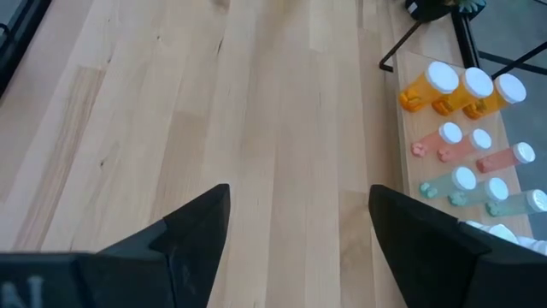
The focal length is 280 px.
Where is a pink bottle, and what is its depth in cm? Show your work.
Position in the image: (445, 136)
Edges: (411, 149), (459, 129)
Size in pixels = sqrt((459 - 411)^2 + (149 - 129)^2) = 52 px
Real size: about 6.5 cm
Distance = focal length * real size / size in pixels = 280 * 6.5 / 52 = 35.0 cm
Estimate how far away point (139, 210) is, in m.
0.316
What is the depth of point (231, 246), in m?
0.327
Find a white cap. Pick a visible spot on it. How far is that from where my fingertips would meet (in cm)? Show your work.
Where the fingertips would meet: pixel (299, 201), depth: about 10.9 cm
White cap: pixel (441, 76), depth: about 36.3 cm
Ahead = object depth - fingertip depth = 36.3 - 10.9 = 25.4 cm
Right of the fingertips: about 21.1 cm
Down from the fingertips: about -12.0 cm
Total distance = sqrt(ahead^2 + right^2 + down^2) = sqrt(25.4^2 + 21.1^2 + (-12.0)^2) = 35.1 cm
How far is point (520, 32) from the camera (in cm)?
225.2
